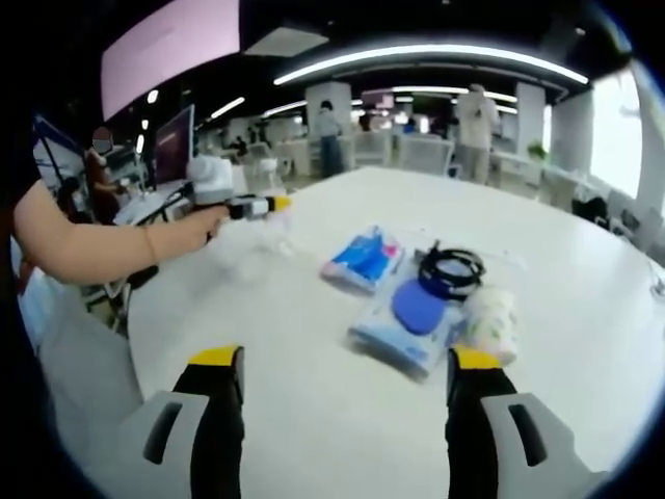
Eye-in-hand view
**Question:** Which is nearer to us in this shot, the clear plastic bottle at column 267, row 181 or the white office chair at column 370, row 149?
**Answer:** clear plastic bottle

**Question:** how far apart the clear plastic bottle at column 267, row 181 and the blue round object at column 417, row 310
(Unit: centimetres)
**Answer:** 32.8

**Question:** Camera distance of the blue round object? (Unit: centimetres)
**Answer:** 26.7

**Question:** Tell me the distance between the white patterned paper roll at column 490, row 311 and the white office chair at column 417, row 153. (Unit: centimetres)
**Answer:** 152.7

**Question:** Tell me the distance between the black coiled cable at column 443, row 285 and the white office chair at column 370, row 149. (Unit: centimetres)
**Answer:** 278.7

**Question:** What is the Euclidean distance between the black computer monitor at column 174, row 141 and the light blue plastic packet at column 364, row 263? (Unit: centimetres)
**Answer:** 68.8

